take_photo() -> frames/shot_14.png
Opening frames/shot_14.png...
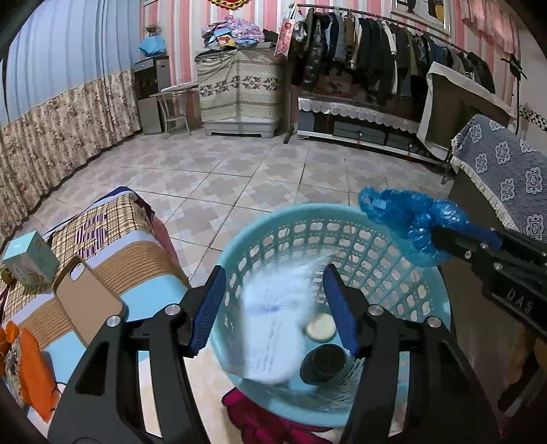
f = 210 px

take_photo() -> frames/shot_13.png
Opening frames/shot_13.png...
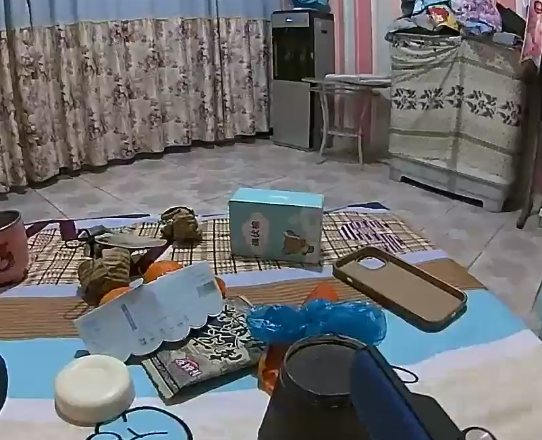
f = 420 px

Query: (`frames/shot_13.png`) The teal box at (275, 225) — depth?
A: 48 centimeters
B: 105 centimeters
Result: A
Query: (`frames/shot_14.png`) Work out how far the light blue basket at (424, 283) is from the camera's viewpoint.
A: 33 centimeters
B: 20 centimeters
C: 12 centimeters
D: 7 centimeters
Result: B
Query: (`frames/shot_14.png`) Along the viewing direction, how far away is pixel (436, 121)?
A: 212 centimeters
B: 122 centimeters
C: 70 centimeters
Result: B
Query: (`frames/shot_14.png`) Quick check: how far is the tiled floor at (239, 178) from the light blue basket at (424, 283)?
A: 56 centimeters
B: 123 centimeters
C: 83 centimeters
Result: B
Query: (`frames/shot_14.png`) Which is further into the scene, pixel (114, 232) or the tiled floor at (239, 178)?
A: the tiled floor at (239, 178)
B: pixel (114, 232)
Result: A
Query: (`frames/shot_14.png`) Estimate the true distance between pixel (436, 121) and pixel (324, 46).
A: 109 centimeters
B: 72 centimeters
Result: A
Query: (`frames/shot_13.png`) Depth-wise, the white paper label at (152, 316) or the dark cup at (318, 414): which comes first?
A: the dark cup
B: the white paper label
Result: A
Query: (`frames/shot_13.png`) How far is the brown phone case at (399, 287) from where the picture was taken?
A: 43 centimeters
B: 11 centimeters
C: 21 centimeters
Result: A
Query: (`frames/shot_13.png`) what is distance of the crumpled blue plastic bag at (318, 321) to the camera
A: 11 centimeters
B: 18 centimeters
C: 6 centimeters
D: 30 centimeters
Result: D
